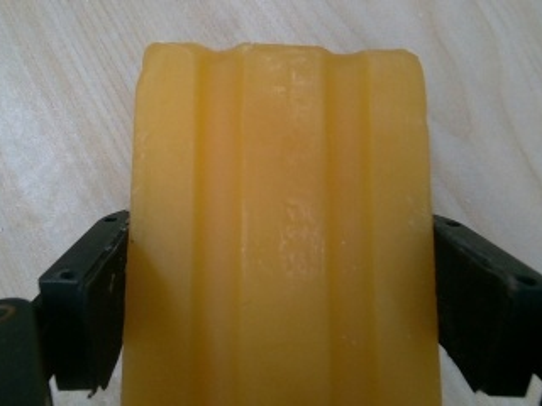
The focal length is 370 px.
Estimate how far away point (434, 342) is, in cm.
7.8
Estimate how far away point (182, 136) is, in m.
0.083
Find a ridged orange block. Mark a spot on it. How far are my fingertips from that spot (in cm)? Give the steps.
Where the fingertips would meet: pixel (267, 224), depth: about 11.2 cm
Ridged orange block: pixel (282, 305), depth: about 7.7 cm
Ahead = object depth - fingertip depth = 7.7 - 11.2 = -3.5 cm
Right of the fingertips: about 0.0 cm
Down from the fingertips: about 1.5 cm
Straight-line distance = sqrt(ahead^2 + right^2 + down^2) = sqrt((-3.5)^2 + 0.0^2 + 1.5^2) = 3.8 cm
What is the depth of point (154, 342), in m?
0.077
